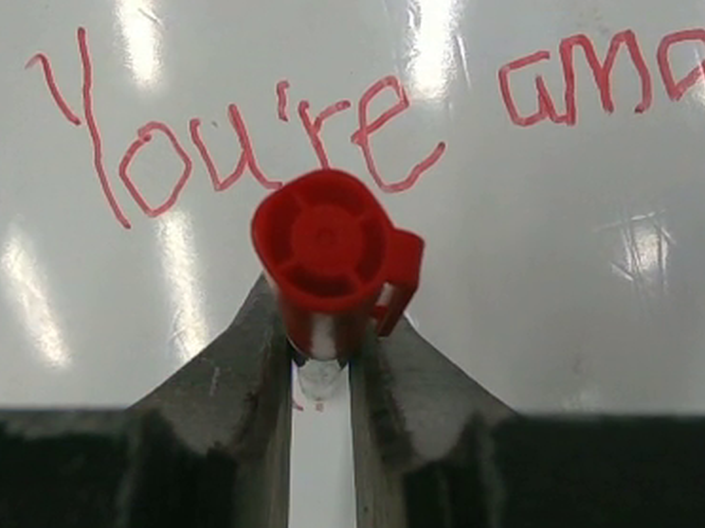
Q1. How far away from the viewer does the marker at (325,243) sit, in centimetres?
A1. 7 cm

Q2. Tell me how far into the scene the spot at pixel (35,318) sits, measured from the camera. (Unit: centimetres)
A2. 24 cm

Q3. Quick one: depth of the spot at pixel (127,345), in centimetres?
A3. 24 cm

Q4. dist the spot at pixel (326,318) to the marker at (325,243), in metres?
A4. 0.01 m

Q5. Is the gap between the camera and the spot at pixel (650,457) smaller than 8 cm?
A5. Yes

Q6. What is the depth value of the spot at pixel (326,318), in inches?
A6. 3 in

